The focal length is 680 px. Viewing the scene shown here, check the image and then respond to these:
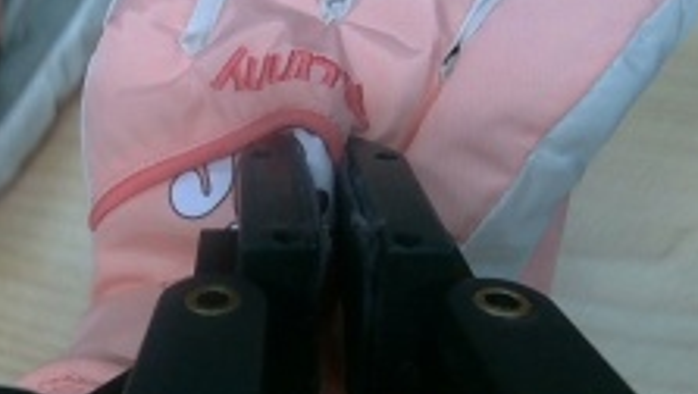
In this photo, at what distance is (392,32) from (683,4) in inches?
1.89

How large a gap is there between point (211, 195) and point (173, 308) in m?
0.041

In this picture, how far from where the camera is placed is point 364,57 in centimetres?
12.2

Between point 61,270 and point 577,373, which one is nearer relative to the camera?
point 577,373

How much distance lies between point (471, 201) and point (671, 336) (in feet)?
0.331

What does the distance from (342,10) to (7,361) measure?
0.442 feet

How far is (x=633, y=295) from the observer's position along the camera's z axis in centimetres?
19.6

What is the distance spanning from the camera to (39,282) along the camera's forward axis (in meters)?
0.191

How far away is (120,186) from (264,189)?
3.8 cm

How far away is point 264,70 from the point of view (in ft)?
0.362

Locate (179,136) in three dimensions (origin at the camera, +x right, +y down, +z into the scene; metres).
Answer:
(-0.029, -0.010, 0.113)

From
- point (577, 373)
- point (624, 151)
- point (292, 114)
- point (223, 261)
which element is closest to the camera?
point (577, 373)

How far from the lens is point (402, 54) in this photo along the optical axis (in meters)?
0.123

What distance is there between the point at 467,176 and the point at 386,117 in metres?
0.017

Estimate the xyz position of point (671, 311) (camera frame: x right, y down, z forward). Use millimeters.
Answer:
(84, 30, 194)

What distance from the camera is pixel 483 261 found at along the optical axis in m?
0.125

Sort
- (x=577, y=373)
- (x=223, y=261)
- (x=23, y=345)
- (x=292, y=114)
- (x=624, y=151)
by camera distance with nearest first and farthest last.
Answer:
(x=577, y=373) < (x=223, y=261) < (x=292, y=114) < (x=23, y=345) < (x=624, y=151)

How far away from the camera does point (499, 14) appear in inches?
4.90

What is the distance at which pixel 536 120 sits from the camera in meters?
0.117

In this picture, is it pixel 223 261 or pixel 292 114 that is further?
pixel 292 114

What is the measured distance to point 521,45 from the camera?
12.1 cm

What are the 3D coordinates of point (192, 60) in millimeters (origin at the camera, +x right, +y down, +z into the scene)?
(-28, -24, 118)

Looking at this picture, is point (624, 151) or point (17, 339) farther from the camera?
point (624, 151)
